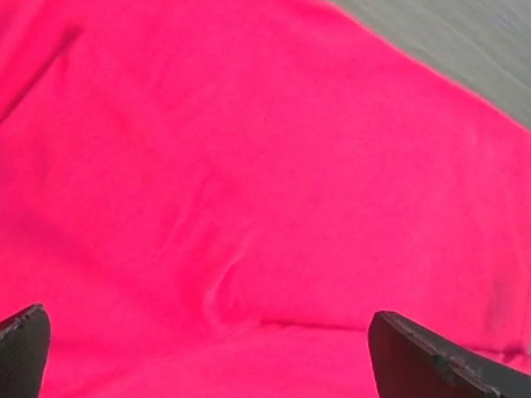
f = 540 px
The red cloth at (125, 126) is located 16.6 cm from the end effector's fingertips.
